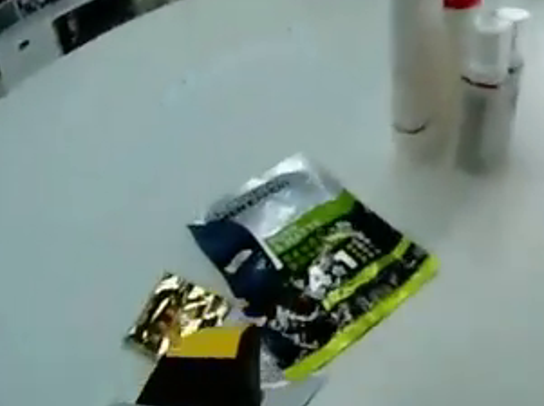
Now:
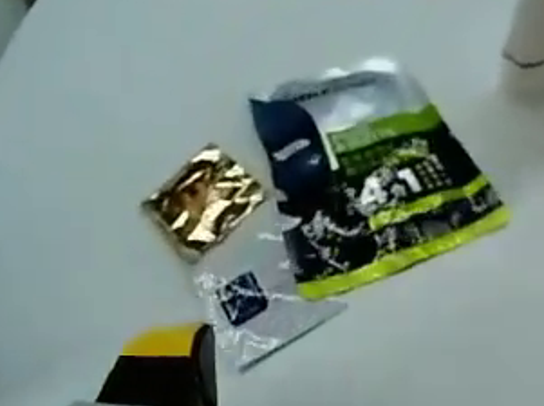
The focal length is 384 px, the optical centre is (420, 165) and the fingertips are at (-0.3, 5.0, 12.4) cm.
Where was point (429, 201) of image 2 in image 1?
[367, 272]
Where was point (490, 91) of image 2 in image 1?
[391, 159]
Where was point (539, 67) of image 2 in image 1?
[424, 130]
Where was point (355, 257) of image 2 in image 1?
[321, 335]
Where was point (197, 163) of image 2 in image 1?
[161, 293]
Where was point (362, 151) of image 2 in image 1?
[298, 246]
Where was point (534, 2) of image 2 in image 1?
[405, 76]
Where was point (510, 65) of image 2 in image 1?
[401, 134]
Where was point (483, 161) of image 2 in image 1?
[401, 224]
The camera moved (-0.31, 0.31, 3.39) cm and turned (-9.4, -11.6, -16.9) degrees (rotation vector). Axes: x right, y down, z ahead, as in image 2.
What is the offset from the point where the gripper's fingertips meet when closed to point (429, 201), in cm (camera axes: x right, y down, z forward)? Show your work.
Match in image 1: (367, 272)
Lens distortion: small
Corrected for the turn = (367, 272) rotated by (9.4, 11.6, 16.9) degrees = (426, 198)
Parallax in x = 426 − 429 = -3 px, too small to triangulate
Depth by eye ≈ 20.9 cm
Right of the camera = (x − centre x) × depth ÷ focal length = (429 − 420) × 20.9 ÷ 384 = 0.5 cm
Down from the camera = (y − centre y) × depth ÷ focal length = (201 − 165) × 20.9 ÷ 384 = 2.0 cm
From the fingertips = (right, down, depth) − fingertips = (0.5, 2.0, 20.9) − (-0.3, 5.0, 12.4) = (0.8, -3.0, 8.5) cm
Between the fingers? no
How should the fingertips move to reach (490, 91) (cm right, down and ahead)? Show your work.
Match in image 1: (391, 159)
Lens distortion: too large to triangulate
Depth by eye ≈ 27.7 cm
Right of the camera ≈ 5.2 cm
Down from the camera ≈ -5.5 cm
From the fingertips = (right, down, depth) − fingertips = (5.2, -5.5, 27.7) − (-0.3, 5.0, 12.4) = (5.5, -10.5, 15.3) cm
Between the fingers? no
